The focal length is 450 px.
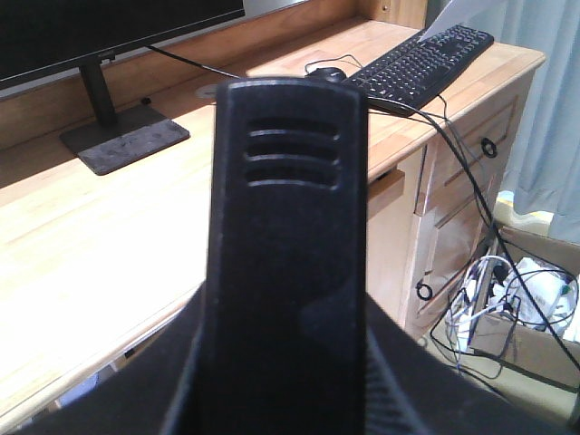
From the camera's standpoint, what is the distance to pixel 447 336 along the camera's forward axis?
1251 mm

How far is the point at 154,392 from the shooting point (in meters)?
0.07

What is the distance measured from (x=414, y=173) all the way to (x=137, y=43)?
1.791 ft

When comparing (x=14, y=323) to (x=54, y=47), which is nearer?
(x=14, y=323)

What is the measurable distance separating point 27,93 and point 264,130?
0.83 meters

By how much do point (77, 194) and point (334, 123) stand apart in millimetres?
650

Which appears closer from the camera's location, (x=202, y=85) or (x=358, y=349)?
(x=358, y=349)

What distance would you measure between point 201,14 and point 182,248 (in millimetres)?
422

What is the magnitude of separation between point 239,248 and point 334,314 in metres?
0.02

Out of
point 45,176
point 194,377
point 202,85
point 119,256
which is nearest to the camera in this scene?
point 194,377

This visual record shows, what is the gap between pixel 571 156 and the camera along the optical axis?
1.43m

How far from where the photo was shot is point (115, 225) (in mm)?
599

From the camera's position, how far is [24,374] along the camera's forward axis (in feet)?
1.38

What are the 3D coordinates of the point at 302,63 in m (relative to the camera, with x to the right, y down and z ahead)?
(0.053, -0.303, 1.021)

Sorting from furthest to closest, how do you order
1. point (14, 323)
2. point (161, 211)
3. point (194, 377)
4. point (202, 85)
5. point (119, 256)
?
point (202, 85) → point (161, 211) → point (119, 256) → point (14, 323) → point (194, 377)

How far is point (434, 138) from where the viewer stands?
79.5 cm

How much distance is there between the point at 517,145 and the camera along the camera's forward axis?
5.082 ft

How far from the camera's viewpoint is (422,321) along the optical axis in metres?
1.21

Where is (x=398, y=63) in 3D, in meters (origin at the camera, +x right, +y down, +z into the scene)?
(0.239, -0.266, 0.897)

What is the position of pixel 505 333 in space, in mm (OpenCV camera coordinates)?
(569, 344, 1130)

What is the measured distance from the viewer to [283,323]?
90 millimetres

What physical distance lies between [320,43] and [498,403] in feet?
3.73

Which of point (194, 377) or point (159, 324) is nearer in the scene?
point (194, 377)
